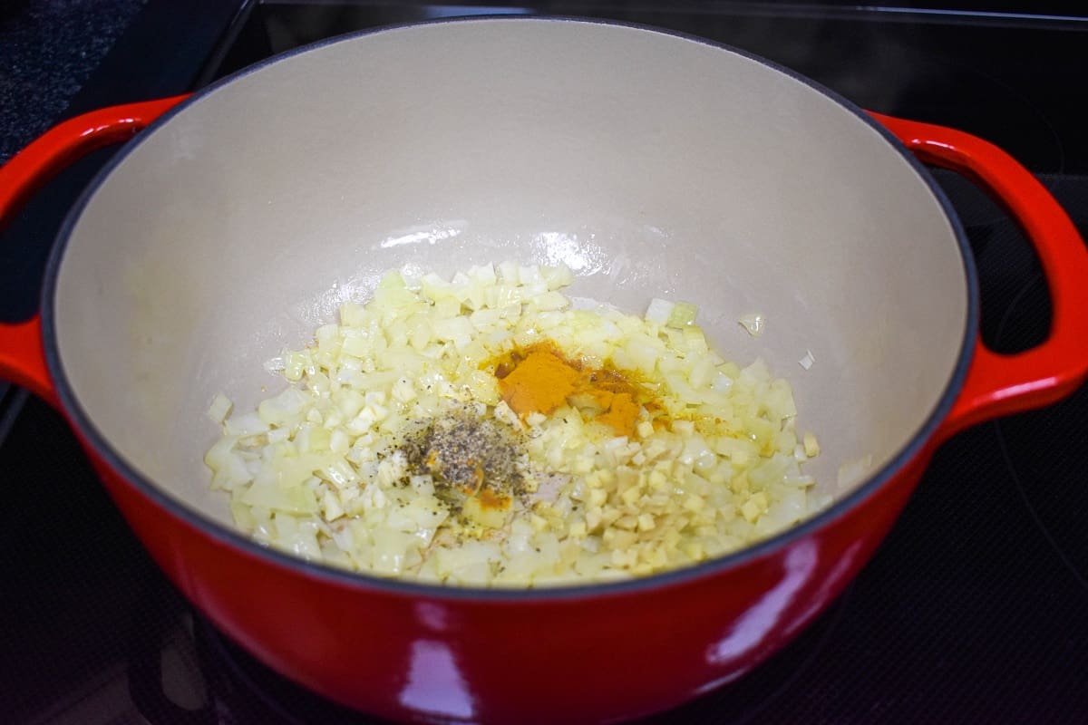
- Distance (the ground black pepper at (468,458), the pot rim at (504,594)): 14.2 cm
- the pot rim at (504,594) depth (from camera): 32.7 cm
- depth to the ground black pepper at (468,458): 46.6 cm
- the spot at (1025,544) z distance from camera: 44.6 cm
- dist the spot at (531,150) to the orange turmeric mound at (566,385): 9.6 cm
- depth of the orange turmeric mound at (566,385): 48.7 cm
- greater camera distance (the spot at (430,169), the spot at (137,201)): The spot at (430,169)
